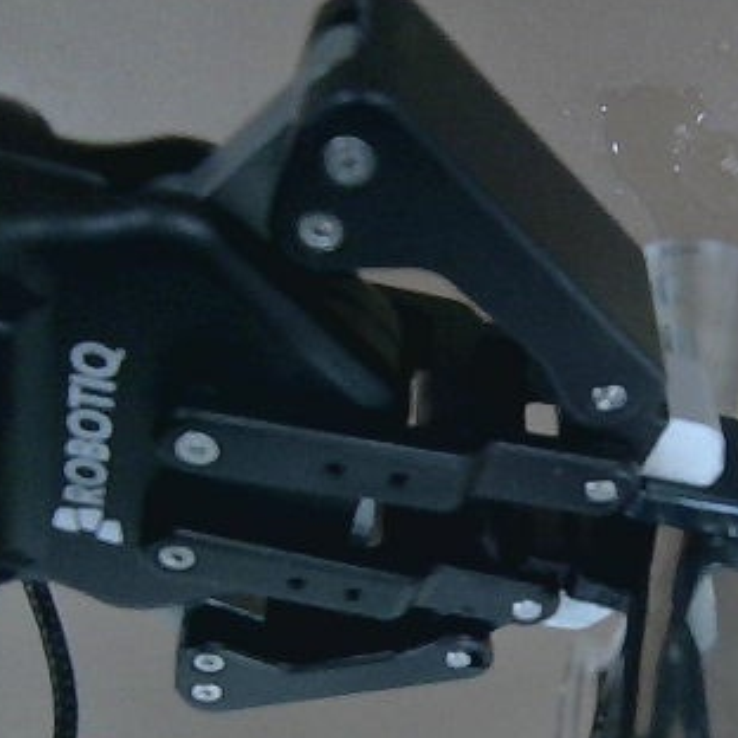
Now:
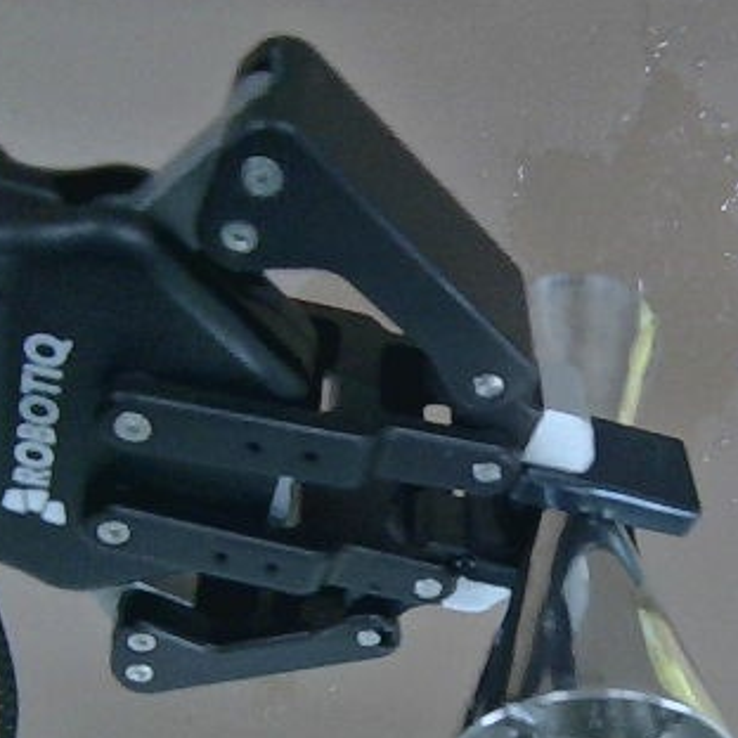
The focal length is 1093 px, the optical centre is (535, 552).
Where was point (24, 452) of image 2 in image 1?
[75, 470]
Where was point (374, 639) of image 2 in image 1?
[465, 661]
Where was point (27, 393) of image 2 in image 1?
[75, 407]
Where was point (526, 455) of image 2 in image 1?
[645, 468]
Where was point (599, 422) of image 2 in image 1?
[726, 425]
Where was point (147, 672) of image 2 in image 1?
[215, 692]
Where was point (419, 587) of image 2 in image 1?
[517, 609]
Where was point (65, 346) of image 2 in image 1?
[117, 356]
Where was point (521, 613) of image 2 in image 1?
[633, 665]
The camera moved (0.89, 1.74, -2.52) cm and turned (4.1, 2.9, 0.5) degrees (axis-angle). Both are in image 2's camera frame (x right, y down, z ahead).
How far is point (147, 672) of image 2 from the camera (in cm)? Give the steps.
Same point in image 1: (215, 692)
Lens distortion: small
With the camera's turn undone = (215, 692) rotated by (-4.1, -2.9, -0.5) degrees = (151, 779)
Parallax in y = 779 - 672 = 107 px
Pixels from centre = 779 - 552 = 227 px
Depth = (focal length · move down - pixels from centre · move ahead) / parallax = (1093 · 1.74 - 227 · (-2.52)) / 107 = (1901.82 - (-572.04)) / 107 = 2473.86 / 107 = 23.1 cm
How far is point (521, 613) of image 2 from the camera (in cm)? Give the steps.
Same point in image 1: (633, 665)
Lens distortion: small
With the camera's turn undone = (633, 665) rotated by (-4.1, -2.9, -0.5) degrees = (579, 744)
Parallax in y = 744 - 613 = 131 px
Pixels from centre = 744 - 552 = 192 px
Depth = (focal length · move down - pixels from centre · move ahead) / parallax = (1093 · 1.74 - 192 · (-2.52)) / 131 = (1901.82 - (-483.84)) / 131 = 2385.66 / 131 = 18.2 cm
